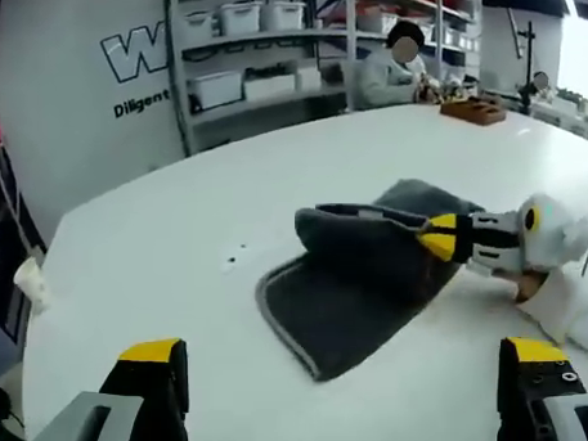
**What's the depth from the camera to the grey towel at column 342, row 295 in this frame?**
That's 32.0 cm.

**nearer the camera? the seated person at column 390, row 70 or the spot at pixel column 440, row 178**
Pretty sure it's the spot at pixel column 440, row 178.

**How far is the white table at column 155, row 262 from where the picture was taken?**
43.0 cm, roughly.

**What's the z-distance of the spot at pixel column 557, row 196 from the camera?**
Around 43.1 cm.

